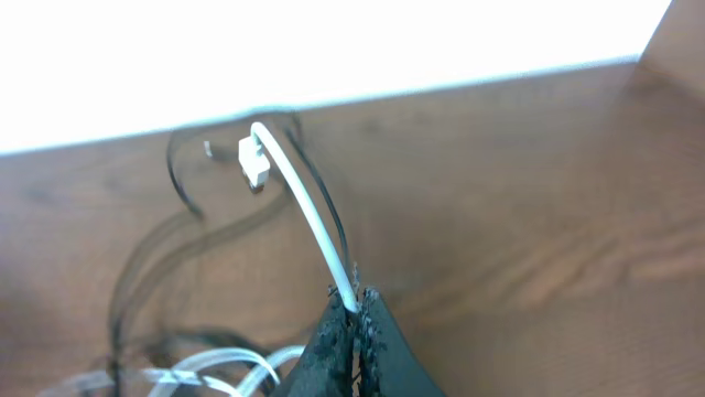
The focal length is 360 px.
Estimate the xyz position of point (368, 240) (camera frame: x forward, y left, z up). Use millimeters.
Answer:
(364, -20, -45)

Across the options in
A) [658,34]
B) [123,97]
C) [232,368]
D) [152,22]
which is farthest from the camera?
[658,34]

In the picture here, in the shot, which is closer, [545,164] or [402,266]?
[402,266]

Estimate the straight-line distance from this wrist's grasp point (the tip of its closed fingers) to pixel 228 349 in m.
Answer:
0.245

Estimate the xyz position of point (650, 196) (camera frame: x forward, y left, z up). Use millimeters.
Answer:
(385, -328, 0)

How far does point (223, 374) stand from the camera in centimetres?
28.5

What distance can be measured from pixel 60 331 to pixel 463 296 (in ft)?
1.183

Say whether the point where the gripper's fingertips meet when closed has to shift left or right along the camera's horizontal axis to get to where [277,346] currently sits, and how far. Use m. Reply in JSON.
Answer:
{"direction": "left", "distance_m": 0.060}

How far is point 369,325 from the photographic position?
0.076 m

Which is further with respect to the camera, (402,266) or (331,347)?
(402,266)

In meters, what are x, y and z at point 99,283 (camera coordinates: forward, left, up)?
(0.345, 0.243, -0.085)

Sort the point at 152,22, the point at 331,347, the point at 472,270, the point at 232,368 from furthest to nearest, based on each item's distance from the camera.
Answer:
the point at 152,22 > the point at 472,270 > the point at 232,368 > the point at 331,347

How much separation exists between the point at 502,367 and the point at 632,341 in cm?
11.1

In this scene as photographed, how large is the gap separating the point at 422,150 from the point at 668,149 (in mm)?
299

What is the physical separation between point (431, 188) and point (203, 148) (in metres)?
0.301

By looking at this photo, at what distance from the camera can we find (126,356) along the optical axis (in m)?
0.297

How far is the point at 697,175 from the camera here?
1.322 ft

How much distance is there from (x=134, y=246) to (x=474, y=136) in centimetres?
42.1

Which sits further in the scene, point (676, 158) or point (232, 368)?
point (676, 158)

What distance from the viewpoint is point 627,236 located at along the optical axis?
353 mm

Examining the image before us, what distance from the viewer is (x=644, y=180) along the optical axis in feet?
1.317

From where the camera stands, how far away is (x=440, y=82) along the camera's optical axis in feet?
1.781

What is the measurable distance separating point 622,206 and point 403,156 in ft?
0.795

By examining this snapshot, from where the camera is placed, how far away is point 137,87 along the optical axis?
1.533 feet

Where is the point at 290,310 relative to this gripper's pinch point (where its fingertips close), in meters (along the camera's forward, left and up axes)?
(0.223, 0.052, -0.067)

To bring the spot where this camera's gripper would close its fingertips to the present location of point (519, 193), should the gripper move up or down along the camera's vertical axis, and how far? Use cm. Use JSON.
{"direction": "up", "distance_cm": 3.8}

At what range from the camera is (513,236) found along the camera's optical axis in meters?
0.359
